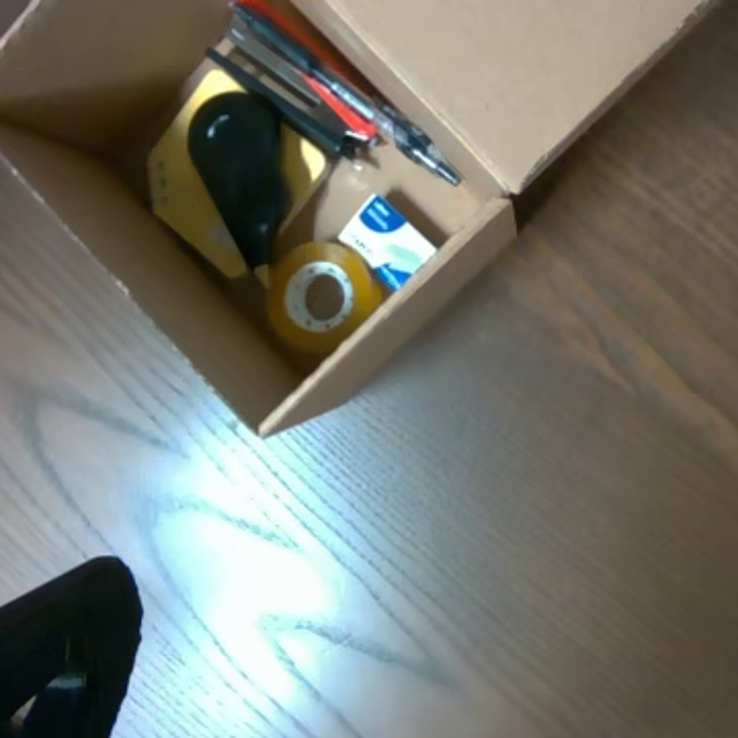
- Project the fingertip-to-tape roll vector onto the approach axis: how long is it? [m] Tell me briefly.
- Close to 0.247 m.
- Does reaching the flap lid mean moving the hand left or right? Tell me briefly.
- Right for the flap lid.
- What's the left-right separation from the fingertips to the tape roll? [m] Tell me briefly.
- For the tape roll: 0.062 m to the left.
